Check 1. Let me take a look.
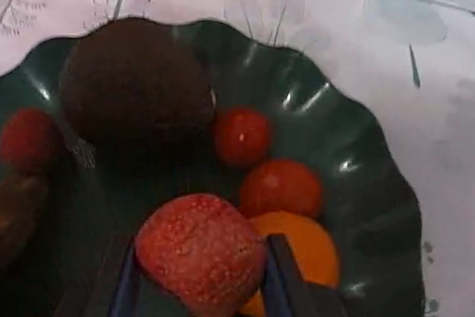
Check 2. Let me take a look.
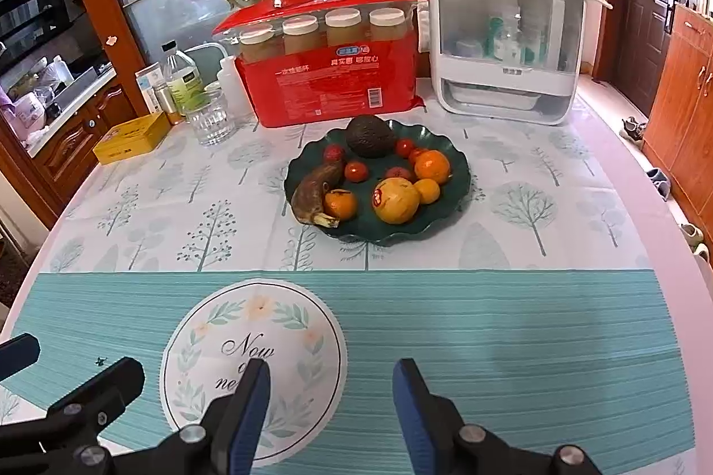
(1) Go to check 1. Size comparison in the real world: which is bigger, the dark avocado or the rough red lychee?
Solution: the dark avocado
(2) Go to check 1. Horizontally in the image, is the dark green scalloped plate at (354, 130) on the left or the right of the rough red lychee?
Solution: right
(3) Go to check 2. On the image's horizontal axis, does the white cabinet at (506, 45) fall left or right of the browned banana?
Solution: right
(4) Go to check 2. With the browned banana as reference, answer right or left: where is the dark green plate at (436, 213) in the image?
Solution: right
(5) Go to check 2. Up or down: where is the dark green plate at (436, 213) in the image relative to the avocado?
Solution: down
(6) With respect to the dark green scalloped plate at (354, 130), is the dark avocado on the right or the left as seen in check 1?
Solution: left
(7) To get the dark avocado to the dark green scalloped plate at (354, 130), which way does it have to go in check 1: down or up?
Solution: down
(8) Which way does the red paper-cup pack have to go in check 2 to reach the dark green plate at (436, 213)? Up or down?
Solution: down
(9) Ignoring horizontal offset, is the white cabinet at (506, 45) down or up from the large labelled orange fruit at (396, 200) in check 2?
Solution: up
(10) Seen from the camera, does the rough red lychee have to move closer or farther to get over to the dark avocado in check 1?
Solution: farther
